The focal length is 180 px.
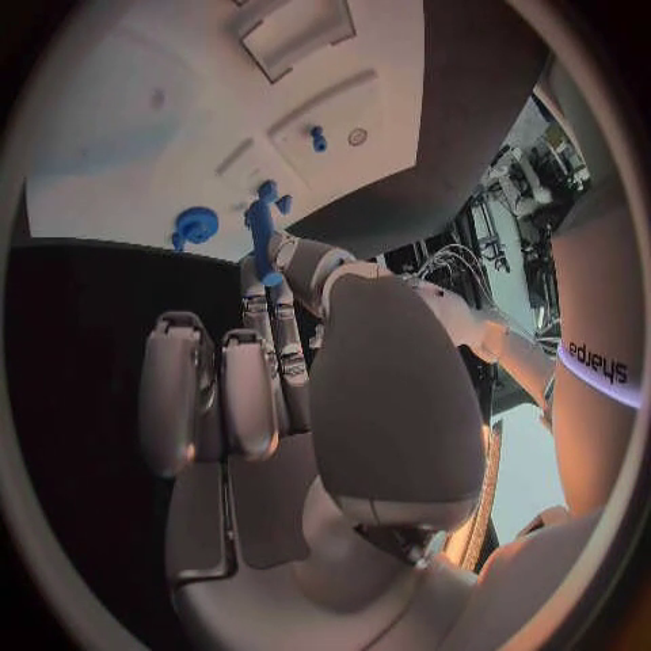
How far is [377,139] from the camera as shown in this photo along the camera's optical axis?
0.566 ft

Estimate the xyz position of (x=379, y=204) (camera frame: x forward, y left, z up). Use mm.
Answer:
(327, -116, 194)

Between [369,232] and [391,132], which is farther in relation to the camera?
[369,232]

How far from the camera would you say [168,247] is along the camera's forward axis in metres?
0.227

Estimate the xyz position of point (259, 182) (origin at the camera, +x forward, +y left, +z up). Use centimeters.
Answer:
(19.2, 7.6, 14.0)

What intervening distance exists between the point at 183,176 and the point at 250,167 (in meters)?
0.076

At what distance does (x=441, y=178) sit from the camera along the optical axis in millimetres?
265

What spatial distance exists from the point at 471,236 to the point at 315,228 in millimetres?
580

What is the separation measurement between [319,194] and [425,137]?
172 mm

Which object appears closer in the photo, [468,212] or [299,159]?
[299,159]

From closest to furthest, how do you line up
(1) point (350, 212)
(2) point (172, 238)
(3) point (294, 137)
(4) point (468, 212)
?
1. (3) point (294, 137)
2. (2) point (172, 238)
3. (1) point (350, 212)
4. (4) point (468, 212)

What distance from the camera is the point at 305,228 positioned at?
0.346 meters

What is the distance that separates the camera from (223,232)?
0.852 ft

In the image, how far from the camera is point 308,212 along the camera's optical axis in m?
0.294

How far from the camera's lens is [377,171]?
0.232 m

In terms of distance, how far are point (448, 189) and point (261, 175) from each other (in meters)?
0.382

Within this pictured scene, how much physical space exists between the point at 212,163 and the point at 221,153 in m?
0.014

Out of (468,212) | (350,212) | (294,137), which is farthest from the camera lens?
(468,212)

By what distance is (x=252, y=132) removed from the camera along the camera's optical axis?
0.131 metres

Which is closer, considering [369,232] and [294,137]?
[294,137]

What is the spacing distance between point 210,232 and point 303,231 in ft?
0.599

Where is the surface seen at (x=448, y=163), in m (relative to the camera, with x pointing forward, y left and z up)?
(0.226, -0.223, 0.226)

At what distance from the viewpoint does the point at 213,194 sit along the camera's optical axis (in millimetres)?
183
